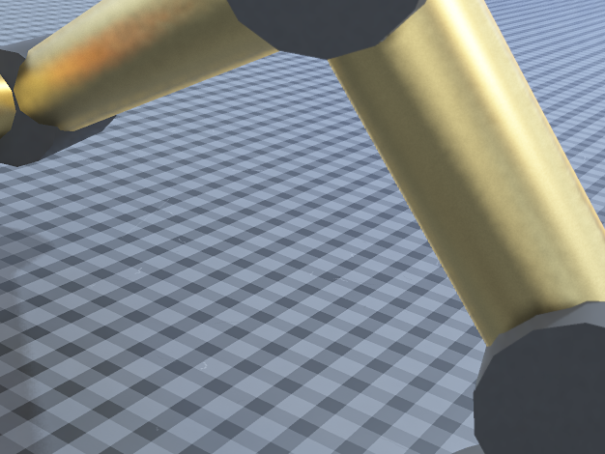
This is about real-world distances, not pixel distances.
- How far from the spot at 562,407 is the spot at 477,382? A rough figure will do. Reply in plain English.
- approx 3 centimeters
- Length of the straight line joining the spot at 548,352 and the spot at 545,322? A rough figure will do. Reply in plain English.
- It's about 1 centimeter.
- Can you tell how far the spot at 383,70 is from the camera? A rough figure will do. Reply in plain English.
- Roughly 32 centimeters from the viewpoint.
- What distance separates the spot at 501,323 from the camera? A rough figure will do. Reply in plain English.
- It's 34 centimeters away.
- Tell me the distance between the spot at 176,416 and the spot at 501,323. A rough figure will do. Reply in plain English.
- The distance is about 21 centimeters.
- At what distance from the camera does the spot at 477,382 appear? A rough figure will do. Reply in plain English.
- About 33 centimeters from the camera.
